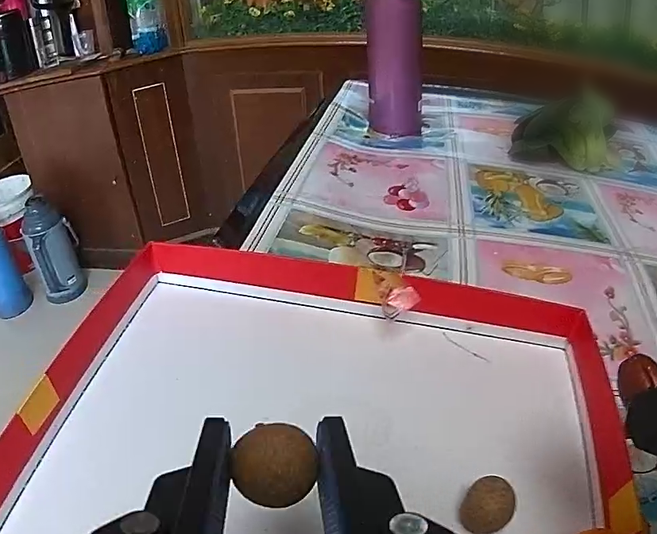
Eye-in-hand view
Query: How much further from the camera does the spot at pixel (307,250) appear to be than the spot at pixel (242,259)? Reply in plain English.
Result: Compared with the spot at pixel (242,259), the spot at pixel (307,250) is farther from the lens by 60 mm.
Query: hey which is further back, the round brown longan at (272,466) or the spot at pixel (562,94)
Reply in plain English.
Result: Depth comparison of the round brown longan at (272,466) and the spot at pixel (562,94): the farther is the spot at pixel (562,94).
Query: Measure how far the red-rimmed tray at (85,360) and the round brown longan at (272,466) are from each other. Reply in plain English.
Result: The red-rimmed tray at (85,360) and the round brown longan at (272,466) are 158 mm apart.
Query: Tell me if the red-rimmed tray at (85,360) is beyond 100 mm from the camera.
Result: yes
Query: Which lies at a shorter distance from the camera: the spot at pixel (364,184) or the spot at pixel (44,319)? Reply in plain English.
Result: When the spot at pixel (364,184) and the spot at pixel (44,319) are compared by distance to the camera, the closer is the spot at pixel (364,184).
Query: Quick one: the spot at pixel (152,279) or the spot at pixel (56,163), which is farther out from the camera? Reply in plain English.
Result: Between the spot at pixel (56,163) and the spot at pixel (152,279), the more distant from the lens is the spot at pixel (56,163).
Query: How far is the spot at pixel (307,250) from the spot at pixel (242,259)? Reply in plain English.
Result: From the spot at pixel (307,250) to the spot at pixel (242,259) it is 69 mm.
